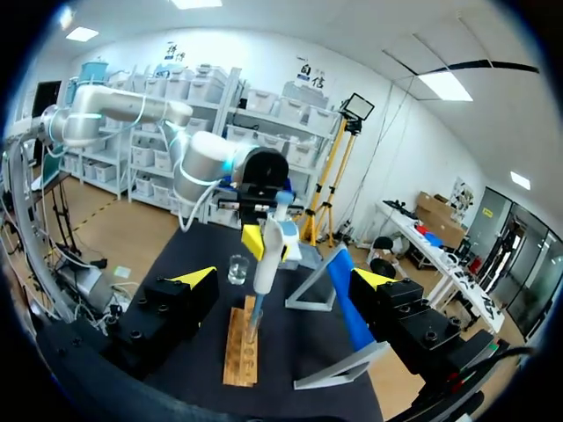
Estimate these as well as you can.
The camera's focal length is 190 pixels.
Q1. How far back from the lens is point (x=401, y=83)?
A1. 6.3 feet

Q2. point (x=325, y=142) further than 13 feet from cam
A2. no

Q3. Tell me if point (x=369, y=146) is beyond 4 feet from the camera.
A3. yes

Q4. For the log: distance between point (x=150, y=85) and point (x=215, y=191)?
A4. 5.3 feet

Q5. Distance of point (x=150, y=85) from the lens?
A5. 4.5 feet

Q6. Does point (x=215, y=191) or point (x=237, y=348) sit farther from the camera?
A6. point (x=215, y=191)

